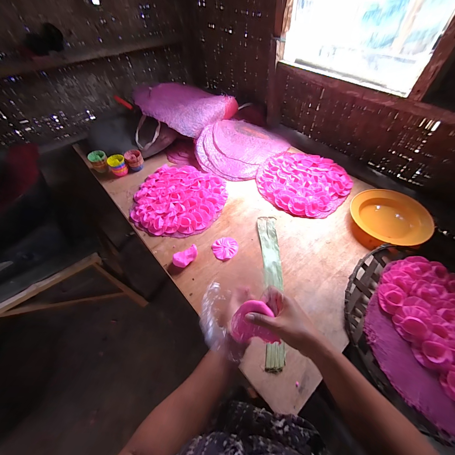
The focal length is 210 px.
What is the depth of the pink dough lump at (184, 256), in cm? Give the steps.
Opposite edges: (172, 263), (197, 251)
Real size ≈ 8.0 cm
Apparent size = √((197 - 172)² + (263 - 251)²) = 28 px
Depth = focal length · real size / apparent size = 210 · 8.0 / 28 = 60.0 cm
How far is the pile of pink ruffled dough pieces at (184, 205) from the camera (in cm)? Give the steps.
Opposite edges: (133, 199), (227, 199)
Real size ≈ 33.3 cm
Apparent size = 227 - 133 = 94 px
Depth = focal length · real size / apparent size = 210 · 33.3 / 94 = 74.4 cm
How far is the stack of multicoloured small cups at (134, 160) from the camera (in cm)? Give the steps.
Opposite edges: (133, 149), (133, 171)
Real size ≈ 8.9 cm
Apparent size = 171 - 149 = 22 px
Depth = focal length · real size / apparent size = 210 · 8.9 / 22 = 85.0 cm
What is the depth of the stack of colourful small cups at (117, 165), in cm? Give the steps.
Opposite edges: (113, 154), (121, 176)
Real size ≈ 9.2 cm
Apparent size = √((121 - 113)² + (176 - 154)²) = 23 px
Depth = focal length · real size / apparent size = 210 · 9.2 / 23 = 84.0 cm
